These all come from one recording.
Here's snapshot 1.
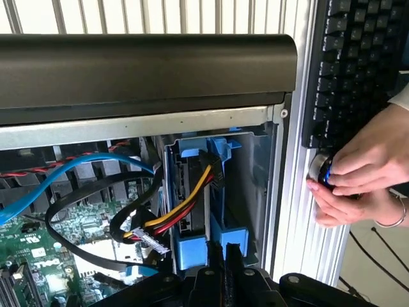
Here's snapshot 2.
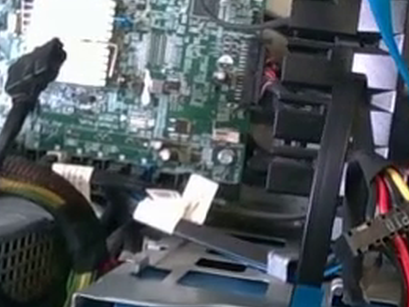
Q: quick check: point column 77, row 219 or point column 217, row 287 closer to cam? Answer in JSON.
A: {"value": "point column 217, row 287"}
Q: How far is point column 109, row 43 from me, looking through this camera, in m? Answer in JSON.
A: {"value_m": 0.315}
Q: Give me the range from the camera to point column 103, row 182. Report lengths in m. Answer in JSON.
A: {"value_m": 0.268}
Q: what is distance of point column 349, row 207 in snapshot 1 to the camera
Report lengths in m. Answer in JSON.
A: {"value_m": 0.361}
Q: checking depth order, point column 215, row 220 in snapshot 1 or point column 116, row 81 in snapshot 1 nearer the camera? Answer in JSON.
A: {"value": "point column 116, row 81 in snapshot 1"}
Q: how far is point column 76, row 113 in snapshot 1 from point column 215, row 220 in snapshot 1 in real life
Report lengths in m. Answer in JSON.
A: {"value_m": 0.129}
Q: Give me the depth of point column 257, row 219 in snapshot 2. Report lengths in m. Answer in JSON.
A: {"value_m": 0.259}
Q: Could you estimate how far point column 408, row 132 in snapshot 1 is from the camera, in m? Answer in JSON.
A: {"value_m": 0.275}
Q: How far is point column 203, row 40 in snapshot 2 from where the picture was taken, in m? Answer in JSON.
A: {"value_m": 0.310}
